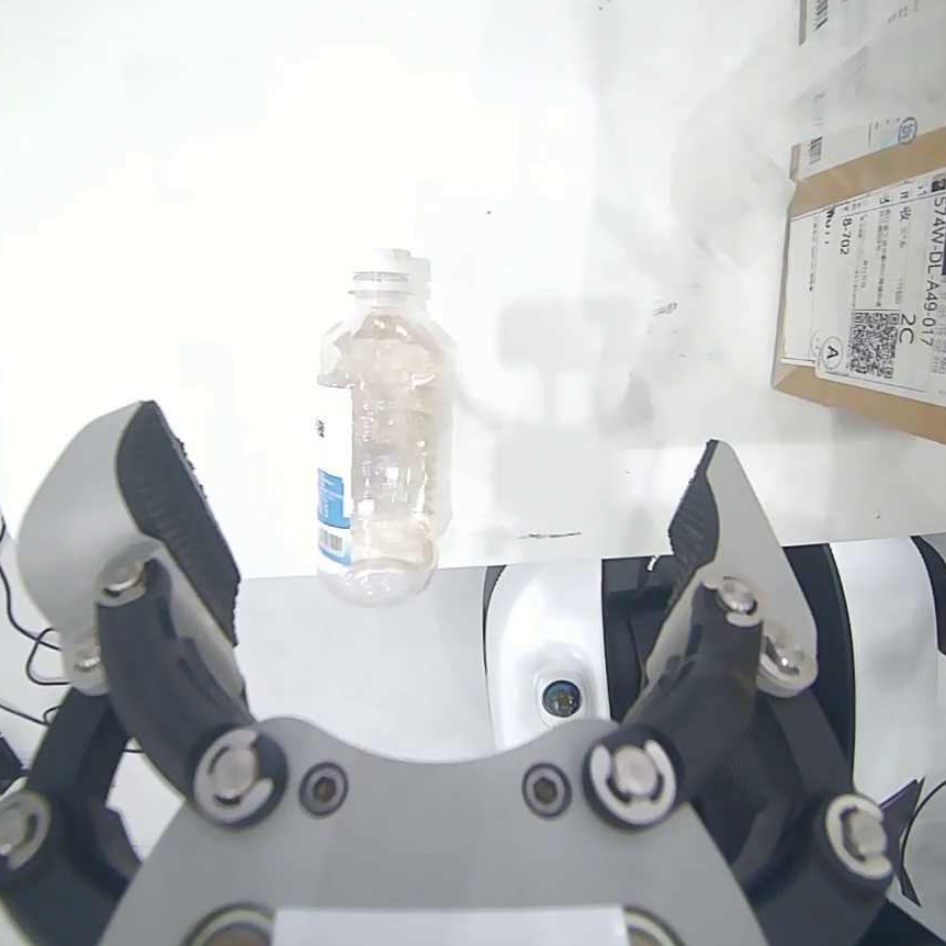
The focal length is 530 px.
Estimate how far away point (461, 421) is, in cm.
30.7
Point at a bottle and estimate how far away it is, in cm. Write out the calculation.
Pixel: (384, 364)
Endpoints: (378, 605), (388, 249)
Size in the image = √((388 − 378)² + (605 − 249)²) = 356 px
Physical size ≈ 19.1 cm
Depth = focal length × physical size ÷ size in the image = 530 × 19.1 ÷ 356 = 28.4 cm
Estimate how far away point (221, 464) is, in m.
0.323
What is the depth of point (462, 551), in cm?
32.2
